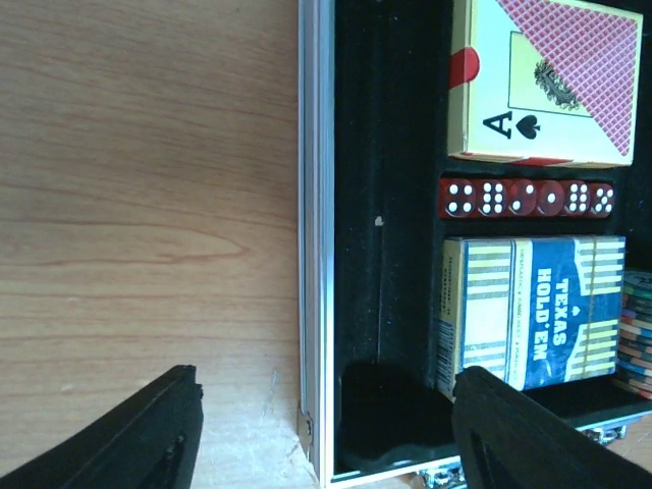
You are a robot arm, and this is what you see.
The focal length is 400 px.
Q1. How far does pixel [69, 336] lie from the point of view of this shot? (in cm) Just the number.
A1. 13.7

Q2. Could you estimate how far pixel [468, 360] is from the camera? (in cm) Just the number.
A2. 15.6

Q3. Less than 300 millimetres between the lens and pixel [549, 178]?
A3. yes

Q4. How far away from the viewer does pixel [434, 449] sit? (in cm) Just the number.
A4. 14.4

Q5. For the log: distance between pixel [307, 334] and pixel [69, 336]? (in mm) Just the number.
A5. 84

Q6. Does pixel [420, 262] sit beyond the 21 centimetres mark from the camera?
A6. no

